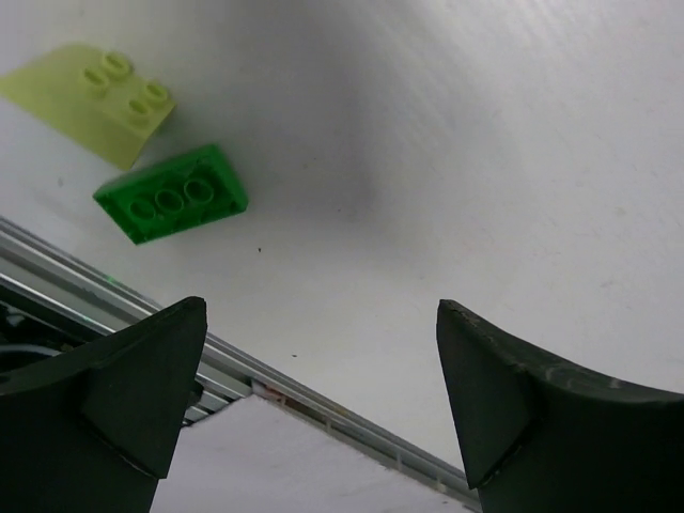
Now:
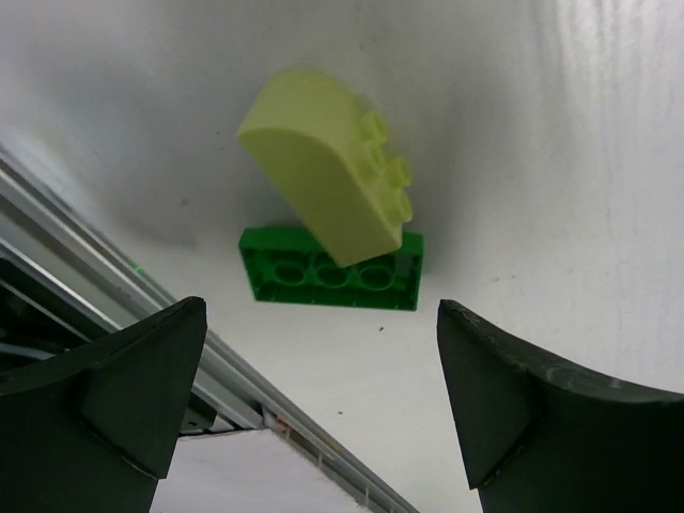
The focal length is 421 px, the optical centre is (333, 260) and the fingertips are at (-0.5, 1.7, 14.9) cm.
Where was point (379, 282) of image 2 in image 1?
[204, 195]
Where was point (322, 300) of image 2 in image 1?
[178, 227]
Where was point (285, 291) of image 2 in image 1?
[150, 228]
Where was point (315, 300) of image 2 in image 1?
[173, 229]
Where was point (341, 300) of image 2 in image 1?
[190, 222]
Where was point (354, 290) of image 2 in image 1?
[194, 209]
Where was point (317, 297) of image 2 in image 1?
[174, 225]
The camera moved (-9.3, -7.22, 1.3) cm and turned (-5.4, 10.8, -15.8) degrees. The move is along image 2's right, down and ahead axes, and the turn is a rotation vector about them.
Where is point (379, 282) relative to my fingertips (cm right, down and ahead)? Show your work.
Same point in image 1: (204, 195)
Lens distortion: small
Corrected for the turn = (204, 195) rotated by (5.4, -10.8, 15.8) degrees = (139, 99)
Disparity in x = 139 - 379 = -240 px
Pixels from centre = 139 - 333 = -194 px
Depth = (focal length * move right - pixels from centre * move ahead) / disparity = (421 * (-9.3) - (-194) * 1.3) / (-240) = (-3915.3 - (-252.2)) / (-240) = -3663.1 / (-240) = 15.3 cm
Right of the camera = (x - centre x) * depth / focal length = (379 - 333) * 15.3 / 421 = 1.7 cm
Down from the camera = (y - centre y) * depth / focal length = (282 - 260) * 15.3 / 421 = 0.8 cm
Offset = (right, down, depth) - fingertips = (1.7, 0.8, 15.3) - (-0.5, 1.7, 14.9) = (2.2, -0.9, 0.4) cm
Would closing now pinch that exact spot? maybe
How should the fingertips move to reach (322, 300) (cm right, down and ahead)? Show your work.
Same point in image 1: (178, 227)
Lens distortion: small
Corrected for the turn = (178, 227) rotated by (5.4, -10.8, 15.8) degrees = (100, 125)
Disparity in x = 100 - 322 = -222 px
Pixels from centre = 100 - 333 = -233 px
Depth = (focal length * move right - pixels from centre * move ahead) / disparity = (421 * (-9.3) - (-233) * 1.3) / (-222) = (-3915.3 - (-302.9)) / (-222) = -3612.4 / (-222) = 16.3 cm
Right of the camera = (x - centre x) * depth / focal length = (322 - 333) * 16.3 / 421 = -0.4 cm
Down from the camera = (y - centre y) * depth / focal length = (300 - 260) * 16.3 / 421 = 1.5 cm
Offset = (right, down, depth) - fingertips = (-0.4, 1.5, 16.3) - (-0.5, 1.7, 14.9) = (0.1, -0.2, 1.4) cm
Would closing now pinch that exact spot? maybe
